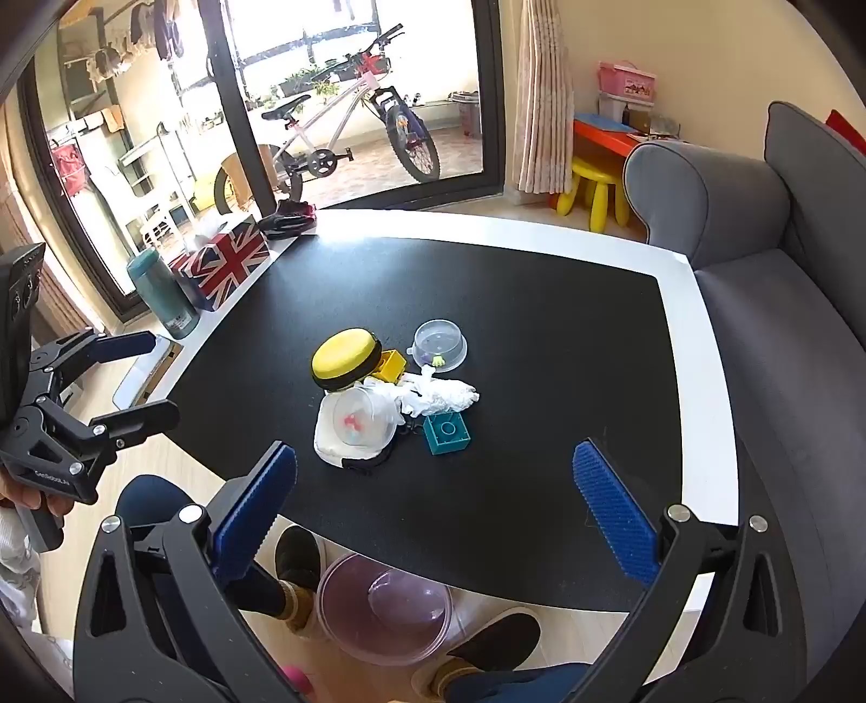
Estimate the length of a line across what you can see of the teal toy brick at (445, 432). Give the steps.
Real size ≈ 3.6 cm
Endpoints: (442, 413), (450, 452)
Apparent size = √((450 - 442)² + (452 - 413)²) = 40 px
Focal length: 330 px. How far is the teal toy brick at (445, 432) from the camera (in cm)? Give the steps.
Depth = focal length · real size / apparent size = 330 · 3.6 / 40 = 29.7 cm
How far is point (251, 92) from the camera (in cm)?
101.7
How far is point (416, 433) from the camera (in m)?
0.309
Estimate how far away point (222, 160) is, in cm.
121.5
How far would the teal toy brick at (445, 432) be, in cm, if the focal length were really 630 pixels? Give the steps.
Depth = focal length · real size / apparent size = 630 · 3.6 / 40 = 56.7 cm
